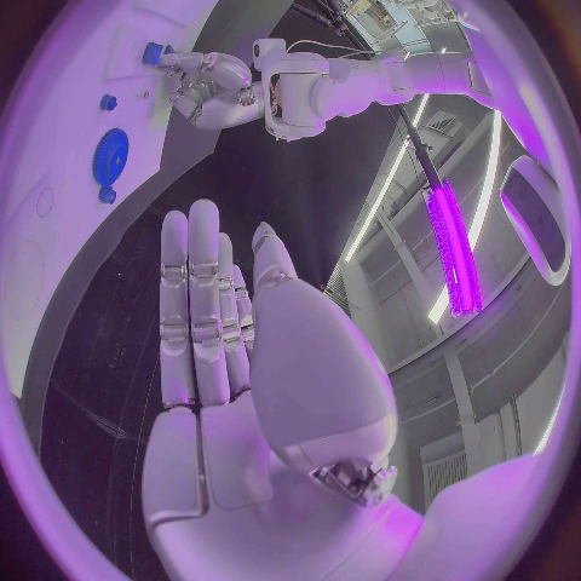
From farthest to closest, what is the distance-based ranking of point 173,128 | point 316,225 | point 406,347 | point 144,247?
point 406,347 → point 316,225 → point 144,247 → point 173,128

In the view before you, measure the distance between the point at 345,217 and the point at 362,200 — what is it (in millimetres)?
174

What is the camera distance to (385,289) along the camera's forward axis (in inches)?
100.49

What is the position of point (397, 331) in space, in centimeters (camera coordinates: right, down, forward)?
(179.2, 52.6, 219.4)

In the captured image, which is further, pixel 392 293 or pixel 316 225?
pixel 392 293

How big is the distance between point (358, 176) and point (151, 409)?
151.7cm

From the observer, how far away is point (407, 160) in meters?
2.44

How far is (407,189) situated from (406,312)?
2.07 m

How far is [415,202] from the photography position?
2.29m

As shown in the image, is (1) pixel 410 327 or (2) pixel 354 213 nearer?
(2) pixel 354 213

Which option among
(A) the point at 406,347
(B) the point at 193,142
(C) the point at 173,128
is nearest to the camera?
(C) the point at 173,128

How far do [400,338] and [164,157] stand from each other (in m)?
2.90

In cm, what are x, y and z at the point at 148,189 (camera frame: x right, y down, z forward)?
(-28.5, -16.8, 24.5)

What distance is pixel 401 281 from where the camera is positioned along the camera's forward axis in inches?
91.56

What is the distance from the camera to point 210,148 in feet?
1.69

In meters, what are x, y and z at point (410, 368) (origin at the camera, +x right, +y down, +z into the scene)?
(1.461, 0.732, 1.470)

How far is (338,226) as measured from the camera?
106.0 cm

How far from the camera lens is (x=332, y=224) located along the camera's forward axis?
103.5cm

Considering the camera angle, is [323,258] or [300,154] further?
[323,258]

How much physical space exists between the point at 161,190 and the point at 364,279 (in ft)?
9.87

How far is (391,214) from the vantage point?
8.778 feet

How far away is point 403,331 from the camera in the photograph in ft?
6.91

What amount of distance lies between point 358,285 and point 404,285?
2.752ft
